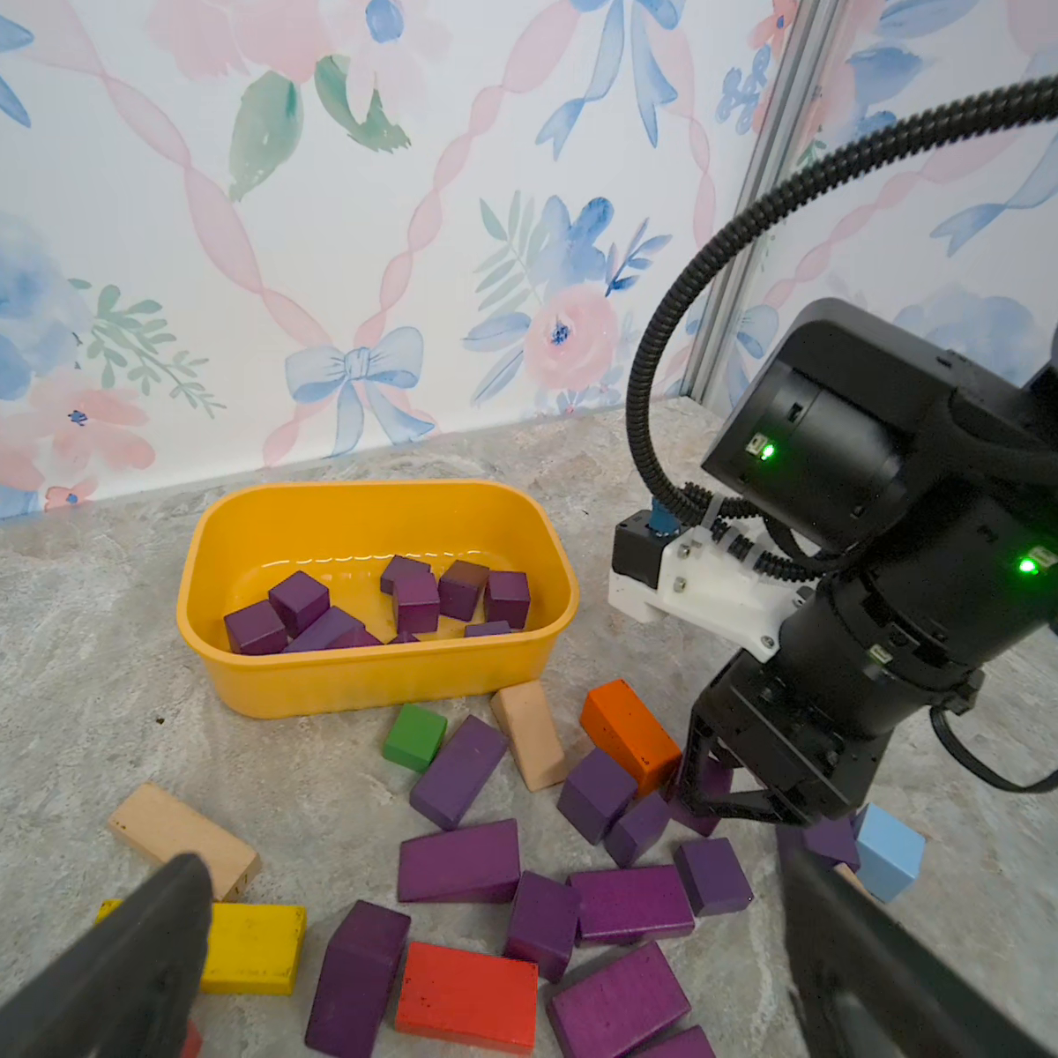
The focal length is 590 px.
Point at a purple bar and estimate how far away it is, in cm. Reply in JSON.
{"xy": [631, 901], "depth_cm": 29.7}
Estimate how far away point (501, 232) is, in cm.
59.6
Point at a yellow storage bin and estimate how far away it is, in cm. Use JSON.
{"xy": [331, 531], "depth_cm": 45.8}
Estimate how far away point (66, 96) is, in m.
0.38
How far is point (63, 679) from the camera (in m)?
0.37
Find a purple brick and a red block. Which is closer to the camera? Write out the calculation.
Purple brick: pixel (461, 769), depth: about 33.9 cm
Red block: pixel (467, 997), depth: about 25.8 cm
Compare the depths: 25.8 < 33.9
Closer to the camera: red block
